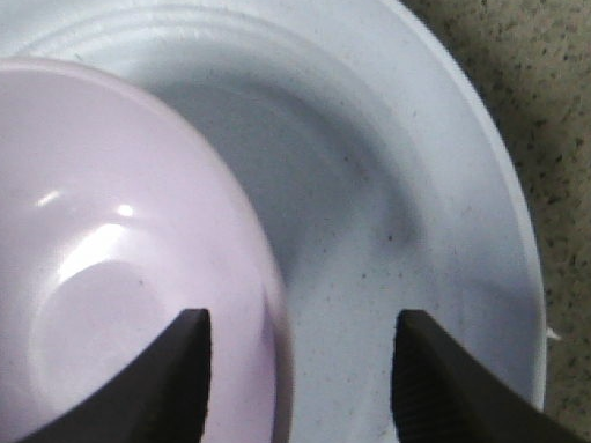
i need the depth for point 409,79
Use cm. Approx. 14.6 centimeters
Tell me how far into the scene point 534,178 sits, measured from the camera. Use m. Approx. 0.160 meters
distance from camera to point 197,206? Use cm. Approx. 13.3 centimeters
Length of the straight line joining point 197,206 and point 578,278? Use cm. Approx. 10.2 centimeters
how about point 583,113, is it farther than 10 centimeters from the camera Yes
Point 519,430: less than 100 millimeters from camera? Yes
